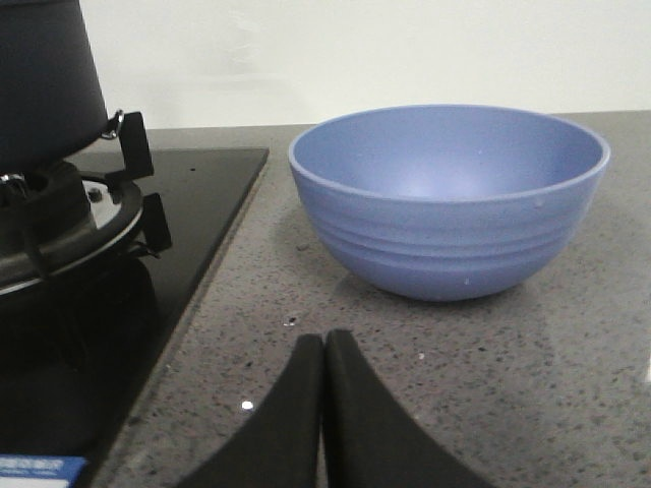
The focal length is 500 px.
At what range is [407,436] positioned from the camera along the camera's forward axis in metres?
0.07

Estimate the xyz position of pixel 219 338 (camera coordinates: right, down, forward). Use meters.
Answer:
(-0.052, 0.050, 0.237)

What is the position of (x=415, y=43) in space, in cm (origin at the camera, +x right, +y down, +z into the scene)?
(9.4, -20.8, 54.7)

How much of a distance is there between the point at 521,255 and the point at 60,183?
270 millimetres

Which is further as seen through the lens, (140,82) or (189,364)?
(140,82)

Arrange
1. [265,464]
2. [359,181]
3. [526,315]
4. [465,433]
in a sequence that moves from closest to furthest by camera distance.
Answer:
[265,464] < [465,433] < [526,315] < [359,181]

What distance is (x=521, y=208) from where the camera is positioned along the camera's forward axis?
0.18m

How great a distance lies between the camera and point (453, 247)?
7.62 inches

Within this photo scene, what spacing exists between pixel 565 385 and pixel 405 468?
6.30 inches

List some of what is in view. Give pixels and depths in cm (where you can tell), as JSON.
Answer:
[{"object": "pot", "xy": [45, 81], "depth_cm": 26.4}, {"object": "blue bowl", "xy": [449, 199]}, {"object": "speckled desk", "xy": [457, 376], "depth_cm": 20.5}]

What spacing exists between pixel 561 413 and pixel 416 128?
18.8 cm

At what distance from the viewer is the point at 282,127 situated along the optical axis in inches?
21.87

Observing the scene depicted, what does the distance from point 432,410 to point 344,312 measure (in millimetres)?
72

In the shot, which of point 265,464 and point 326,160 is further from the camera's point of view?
point 326,160

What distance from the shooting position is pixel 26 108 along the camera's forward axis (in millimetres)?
258

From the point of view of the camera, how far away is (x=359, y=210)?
0.20m

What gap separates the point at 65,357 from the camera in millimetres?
223

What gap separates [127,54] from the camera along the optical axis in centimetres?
55.1
